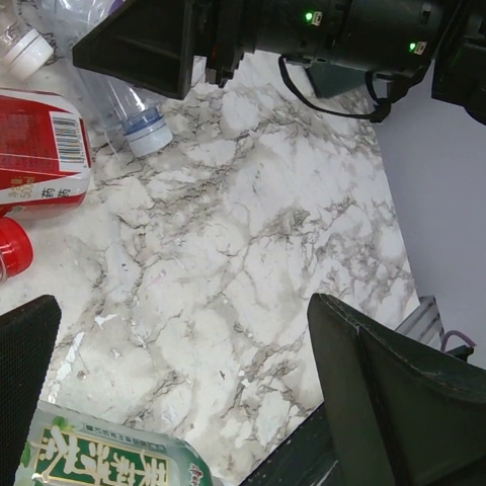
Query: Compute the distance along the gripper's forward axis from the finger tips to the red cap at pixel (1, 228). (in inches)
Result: 2.8 inches.
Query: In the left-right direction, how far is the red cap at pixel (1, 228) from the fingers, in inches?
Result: 3.8 inches left.
